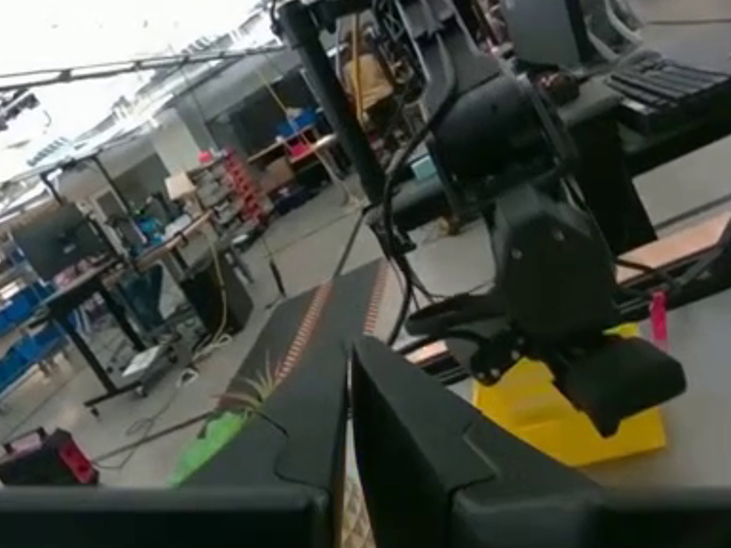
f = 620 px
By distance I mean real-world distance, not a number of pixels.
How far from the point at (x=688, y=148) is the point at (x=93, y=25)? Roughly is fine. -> 4.6m
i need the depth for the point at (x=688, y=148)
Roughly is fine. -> 1.0m
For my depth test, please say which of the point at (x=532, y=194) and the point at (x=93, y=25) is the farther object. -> the point at (x=93, y=25)
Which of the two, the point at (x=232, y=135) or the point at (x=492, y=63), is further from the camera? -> the point at (x=232, y=135)
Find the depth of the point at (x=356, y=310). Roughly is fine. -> 3.6m
